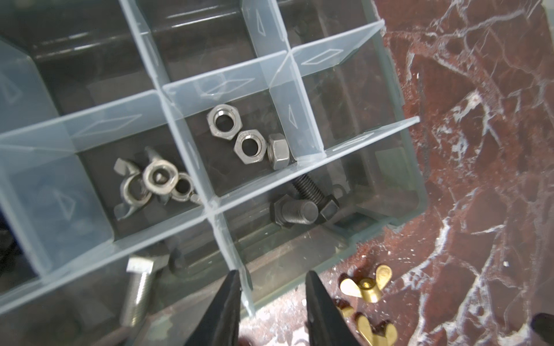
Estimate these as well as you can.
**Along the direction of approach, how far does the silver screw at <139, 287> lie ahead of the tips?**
2.3 cm.

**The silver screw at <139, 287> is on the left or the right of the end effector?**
Left.

